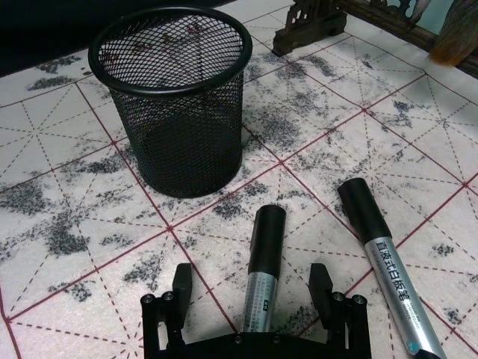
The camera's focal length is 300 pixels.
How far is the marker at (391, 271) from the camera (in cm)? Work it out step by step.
True size ≈ 1.6 cm
Edge pixels: (378, 278), (404, 266)
Apparent size = √((404 − 378)² + (278 − 266)²) = 29 px
Distance from the camera = focal length × true size / apparent size = 300 × 1.6 / 29 = 16.6 cm
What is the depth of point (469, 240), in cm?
19.9
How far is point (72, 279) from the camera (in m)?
0.180
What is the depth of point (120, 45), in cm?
18.6
